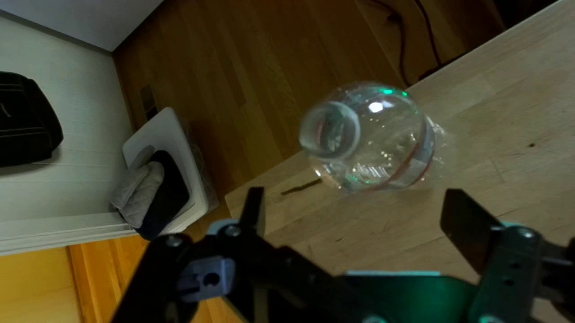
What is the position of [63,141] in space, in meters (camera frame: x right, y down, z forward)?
(-1.024, -0.101, 1.497)

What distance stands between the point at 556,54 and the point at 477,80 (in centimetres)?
5.6

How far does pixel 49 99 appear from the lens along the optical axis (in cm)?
153.3

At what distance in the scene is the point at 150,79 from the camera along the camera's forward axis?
6.115 feet

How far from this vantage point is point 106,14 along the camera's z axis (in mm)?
1744

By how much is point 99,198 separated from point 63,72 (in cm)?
69.1

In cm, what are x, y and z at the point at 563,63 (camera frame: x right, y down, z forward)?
(21.5, -7.8, 26.0)

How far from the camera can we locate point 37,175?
1345 millimetres

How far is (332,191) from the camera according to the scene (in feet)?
1.13

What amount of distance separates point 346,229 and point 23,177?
1467 mm

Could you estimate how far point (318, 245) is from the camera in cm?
34.9

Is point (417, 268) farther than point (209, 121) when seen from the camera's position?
No

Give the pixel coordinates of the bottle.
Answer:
(373, 139)

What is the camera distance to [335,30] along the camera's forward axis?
1.34 m

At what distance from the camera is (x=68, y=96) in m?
1.62

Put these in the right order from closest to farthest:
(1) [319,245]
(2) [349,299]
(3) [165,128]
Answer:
(2) [349,299] < (1) [319,245] < (3) [165,128]

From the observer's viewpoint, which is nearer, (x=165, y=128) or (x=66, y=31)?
(x=165, y=128)

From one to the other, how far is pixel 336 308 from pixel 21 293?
239.5 centimetres
